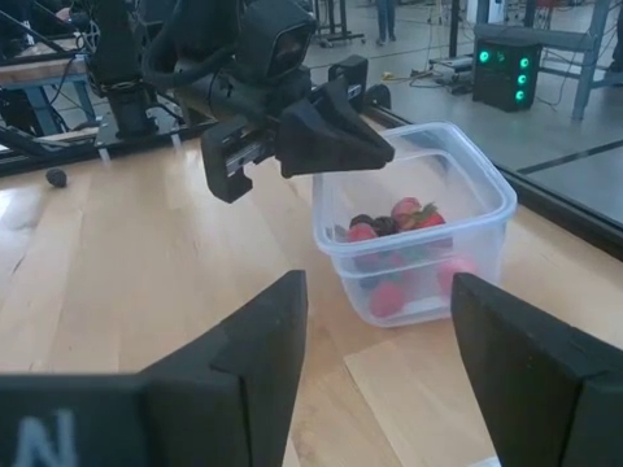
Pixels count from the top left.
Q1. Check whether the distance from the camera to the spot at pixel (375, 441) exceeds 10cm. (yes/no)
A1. Yes

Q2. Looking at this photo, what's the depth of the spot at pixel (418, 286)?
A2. Depth: 27cm.

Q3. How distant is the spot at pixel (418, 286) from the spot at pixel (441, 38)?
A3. Roughly 497cm.

